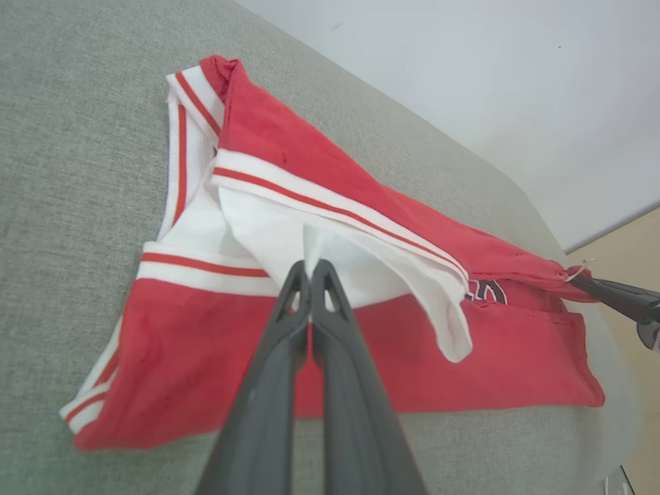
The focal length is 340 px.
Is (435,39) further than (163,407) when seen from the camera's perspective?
Yes

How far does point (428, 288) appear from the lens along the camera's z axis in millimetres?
206

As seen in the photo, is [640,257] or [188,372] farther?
[640,257]

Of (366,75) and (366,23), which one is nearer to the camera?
(366,23)

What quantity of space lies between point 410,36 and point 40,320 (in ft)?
2.118

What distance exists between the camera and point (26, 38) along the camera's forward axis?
0.468ft

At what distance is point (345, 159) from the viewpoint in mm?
231

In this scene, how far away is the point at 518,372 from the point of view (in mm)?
272

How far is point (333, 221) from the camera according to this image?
19.3 cm

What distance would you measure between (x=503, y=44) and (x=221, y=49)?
58.3 cm

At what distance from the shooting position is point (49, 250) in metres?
0.111

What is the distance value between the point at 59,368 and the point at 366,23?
2.006ft

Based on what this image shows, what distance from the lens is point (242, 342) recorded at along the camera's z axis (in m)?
0.141

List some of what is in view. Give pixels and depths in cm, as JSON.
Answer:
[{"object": "garment", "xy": [195, 344], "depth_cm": 12.9}]

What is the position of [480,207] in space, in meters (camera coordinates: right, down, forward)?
(0.179, -0.046, 0.406)

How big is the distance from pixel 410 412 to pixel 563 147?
90.5 cm

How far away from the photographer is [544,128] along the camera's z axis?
788 millimetres

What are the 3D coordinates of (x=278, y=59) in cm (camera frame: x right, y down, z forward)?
(-4.5, -16.5, 29.3)
